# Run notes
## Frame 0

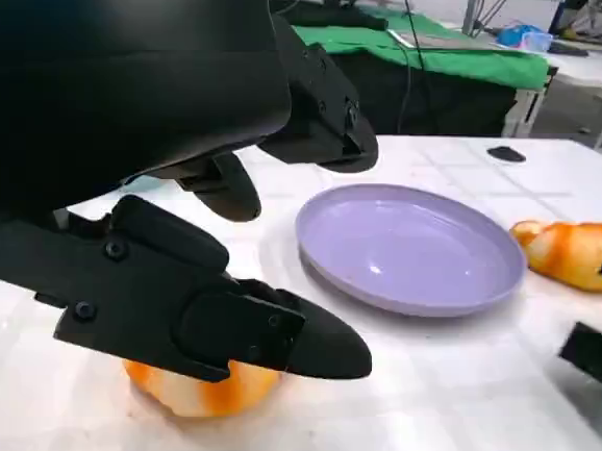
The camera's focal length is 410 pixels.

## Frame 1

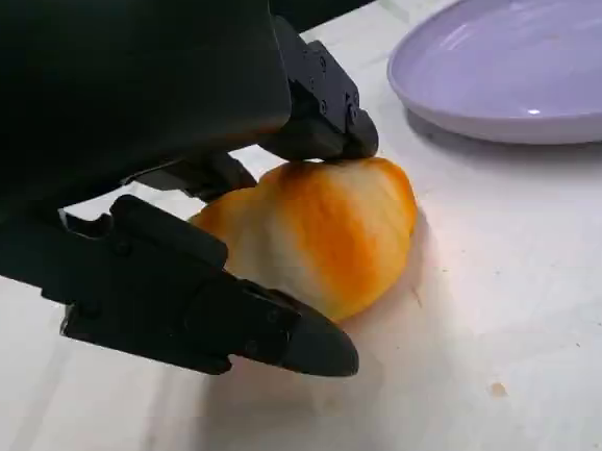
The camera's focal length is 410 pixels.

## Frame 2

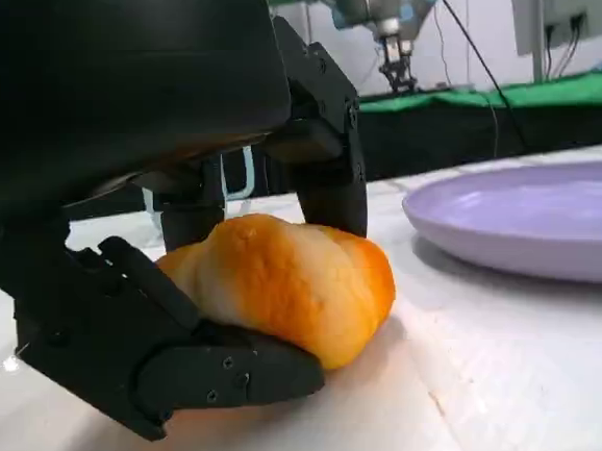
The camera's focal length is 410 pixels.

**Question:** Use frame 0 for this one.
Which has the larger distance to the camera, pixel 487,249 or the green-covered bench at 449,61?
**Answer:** The green-covered bench at 449,61.

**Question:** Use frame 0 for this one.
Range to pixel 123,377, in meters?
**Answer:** 0.236 meters.

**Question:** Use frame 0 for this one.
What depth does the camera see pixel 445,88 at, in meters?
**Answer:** 0.896 meters.

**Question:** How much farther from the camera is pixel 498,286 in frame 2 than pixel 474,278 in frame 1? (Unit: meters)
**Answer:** 0.035 meters.

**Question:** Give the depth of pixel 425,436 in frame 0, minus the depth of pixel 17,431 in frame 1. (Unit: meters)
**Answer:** 0.054 meters.

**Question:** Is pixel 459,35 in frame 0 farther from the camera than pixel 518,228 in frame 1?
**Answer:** Yes.

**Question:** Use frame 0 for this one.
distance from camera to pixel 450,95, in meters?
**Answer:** 0.906 meters.

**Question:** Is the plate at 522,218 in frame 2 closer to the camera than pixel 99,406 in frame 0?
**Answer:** No.

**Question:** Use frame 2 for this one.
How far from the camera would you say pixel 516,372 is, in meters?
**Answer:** 0.116 meters.

